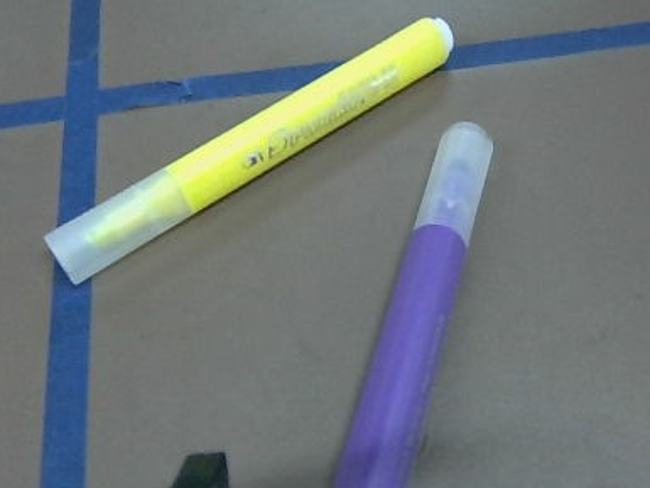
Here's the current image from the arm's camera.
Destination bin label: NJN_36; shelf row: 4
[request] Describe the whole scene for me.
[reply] Two markers with clear, frosted caps lie on a brownish-grey surface, one yellow and one purple. Strips of blue tape cross on the surface, and a small dark shape shows at the bottom edge.
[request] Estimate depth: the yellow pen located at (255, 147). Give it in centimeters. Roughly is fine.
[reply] 22 cm
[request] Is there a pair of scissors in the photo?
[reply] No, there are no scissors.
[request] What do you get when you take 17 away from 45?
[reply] Taking 17 away from 45 leaves 28.
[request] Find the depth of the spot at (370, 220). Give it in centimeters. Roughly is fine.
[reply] 22 cm
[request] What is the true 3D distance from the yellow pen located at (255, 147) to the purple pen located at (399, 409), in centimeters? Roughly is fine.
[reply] 8 cm
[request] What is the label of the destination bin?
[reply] The destination bin label is NJN_36.
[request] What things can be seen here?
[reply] A yellow marker, a purple marker, strips of blue tape and a dark object at the bottom edge.
